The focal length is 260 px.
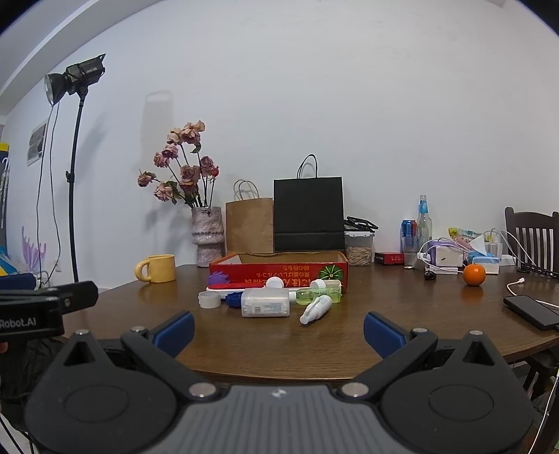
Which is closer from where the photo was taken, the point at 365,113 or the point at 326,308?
the point at 326,308

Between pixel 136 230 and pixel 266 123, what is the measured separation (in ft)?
2.691

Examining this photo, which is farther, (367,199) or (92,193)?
(92,193)

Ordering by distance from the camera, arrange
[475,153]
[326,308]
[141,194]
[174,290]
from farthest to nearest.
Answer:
[141,194], [475,153], [174,290], [326,308]

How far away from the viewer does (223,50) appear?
39.48 inches

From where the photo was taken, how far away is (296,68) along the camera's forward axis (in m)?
0.965

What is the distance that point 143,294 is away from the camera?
0.607m

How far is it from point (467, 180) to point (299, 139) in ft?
2.516

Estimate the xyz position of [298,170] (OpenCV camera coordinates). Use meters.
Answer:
(0.073, -0.328, 1.020)

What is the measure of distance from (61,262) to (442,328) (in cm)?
201.3

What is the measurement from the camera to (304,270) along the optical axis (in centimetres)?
58.8

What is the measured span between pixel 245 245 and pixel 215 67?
0.904 m

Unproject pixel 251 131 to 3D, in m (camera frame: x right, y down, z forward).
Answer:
(-0.124, -0.518, 1.031)

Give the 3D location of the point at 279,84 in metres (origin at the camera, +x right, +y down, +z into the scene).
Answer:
(-0.004, -0.747, 0.986)

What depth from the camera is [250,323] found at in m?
0.425

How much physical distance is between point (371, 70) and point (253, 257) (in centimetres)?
97.9

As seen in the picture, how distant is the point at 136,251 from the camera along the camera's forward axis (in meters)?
1.192

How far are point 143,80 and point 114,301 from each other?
4.210 feet

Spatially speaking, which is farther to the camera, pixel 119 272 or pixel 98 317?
pixel 119 272

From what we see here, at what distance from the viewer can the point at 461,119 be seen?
86.3 centimetres

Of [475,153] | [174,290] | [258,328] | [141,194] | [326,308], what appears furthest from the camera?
[141,194]

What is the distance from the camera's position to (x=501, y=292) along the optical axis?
45.0 centimetres

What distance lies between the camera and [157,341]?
9.1 centimetres
